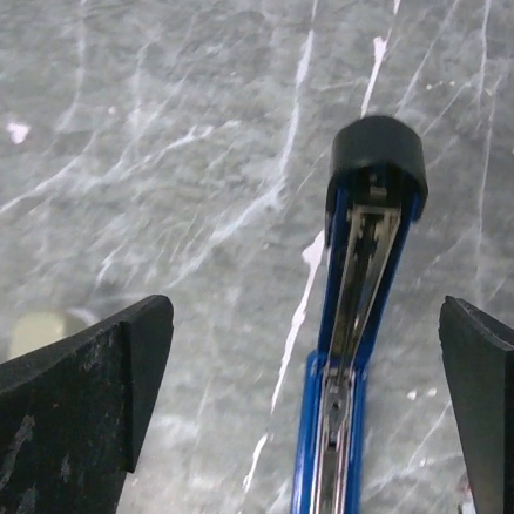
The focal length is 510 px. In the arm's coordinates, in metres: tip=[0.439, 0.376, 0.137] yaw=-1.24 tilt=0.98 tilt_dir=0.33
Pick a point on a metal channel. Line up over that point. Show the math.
Metal channel: pixel (374, 221)
Going straight down, the gripper lands at: (315, 309)
Offset right in the image ≈ 0.020 m
Offset up in the image ≈ 0.026 m
Image right, in the arm's axes = (cos(yaw), sin(yaw)) = (cos(-1.24), sin(-1.24)) = (0.325, -0.946)
Image up, in the arm's axes = (-sin(yaw), cos(yaw)) = (0.946, 0.325)
Move = offset right × image right + offset up × image up = 0.020 × (0.325, -0.946) + 0.026 × (0.946, 0.325) = (0.031, -0.010) m
New position = tip + move = (0.439, 0.376) + (0.031, -0.010) = (0.470, 0.366) m
Distance to move = √(0.031² + (-0.010)²) = 0.033 m
Lined up to begin with (within 0.02 m)? 0.033 ≥ 0.02, so no
